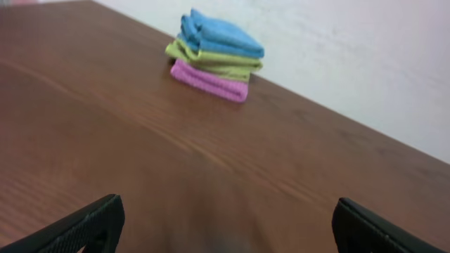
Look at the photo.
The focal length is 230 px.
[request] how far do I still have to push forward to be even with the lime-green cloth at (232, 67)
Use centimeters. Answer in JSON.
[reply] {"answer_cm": 39.6}
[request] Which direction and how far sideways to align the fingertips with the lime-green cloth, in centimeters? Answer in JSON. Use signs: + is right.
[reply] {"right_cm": 1.1}
